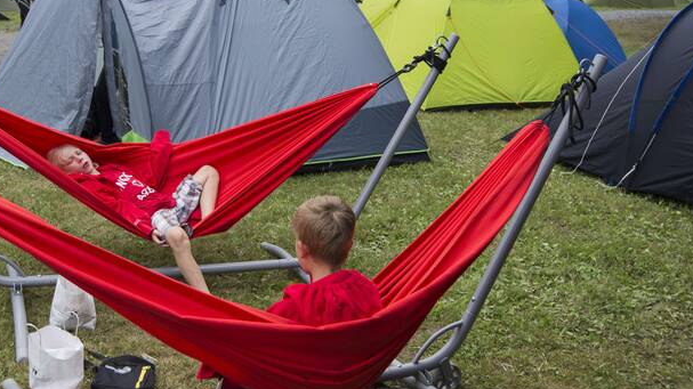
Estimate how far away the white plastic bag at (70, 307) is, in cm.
334.4
